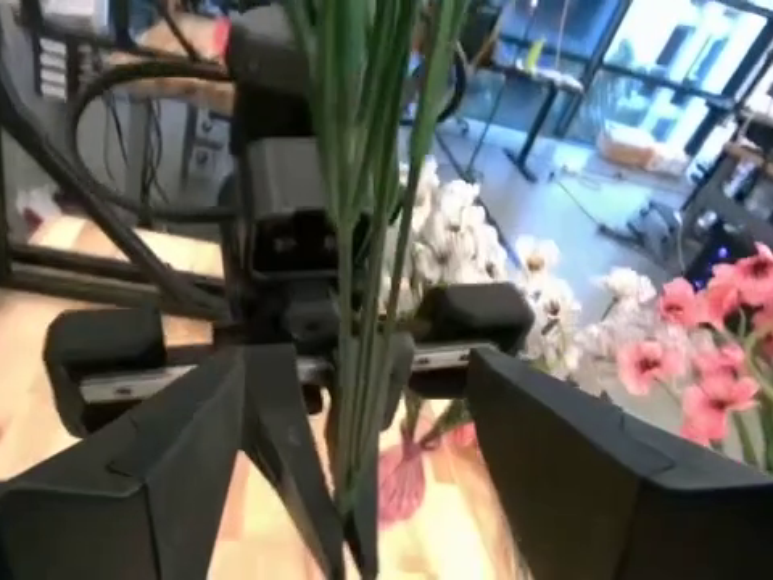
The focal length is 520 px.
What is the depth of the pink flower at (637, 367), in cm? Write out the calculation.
Physical span ≈ 3.1 cm
Opposite edges: (620, 379), (668, 349)
Apparent span = √((668 - 620)² + (379 - 349)²) = 57 px
Depth = focal length × physical span / apparent span = 520 × 3.1 / 57 = 28.3 cm
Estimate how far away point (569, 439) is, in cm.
7.2
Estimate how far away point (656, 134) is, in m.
4.388
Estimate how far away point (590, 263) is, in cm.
312.3
